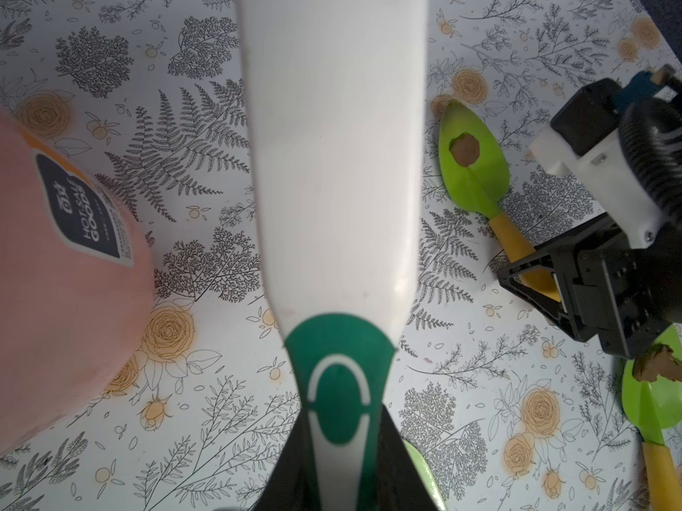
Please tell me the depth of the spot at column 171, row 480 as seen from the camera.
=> In camera coordinates, the spot at column 171, row 480 has a depth of 20.9 cm.
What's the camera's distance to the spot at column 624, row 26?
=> The camera sees the spot at column 624, row 26 at a depth of 35.0 cm.
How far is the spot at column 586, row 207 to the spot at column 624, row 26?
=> The vector from the spot at column 586, row 207 to the spot at column 624, row 26 has a length of 23.6 cm.
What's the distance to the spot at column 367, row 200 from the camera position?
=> The spot at column 367, row 200 appears at a camera distance of 5.2 cm.
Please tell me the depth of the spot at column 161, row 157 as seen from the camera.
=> Seen from the camera, the spot at column 161, row 157 lies at a depth of 24.1 cm.
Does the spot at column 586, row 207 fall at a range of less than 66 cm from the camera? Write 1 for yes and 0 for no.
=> 1
